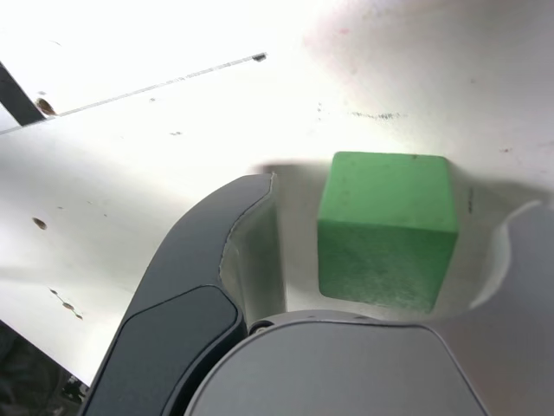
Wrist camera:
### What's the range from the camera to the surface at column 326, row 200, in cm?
11.0 cm

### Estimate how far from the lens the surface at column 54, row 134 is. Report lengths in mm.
169 mm

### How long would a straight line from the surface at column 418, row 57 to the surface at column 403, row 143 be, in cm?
3.0 cm

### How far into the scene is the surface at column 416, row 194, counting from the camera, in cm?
10.7 cm

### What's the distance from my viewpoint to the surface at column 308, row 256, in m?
0.176 m

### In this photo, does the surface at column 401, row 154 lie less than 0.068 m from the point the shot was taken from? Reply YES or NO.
NO

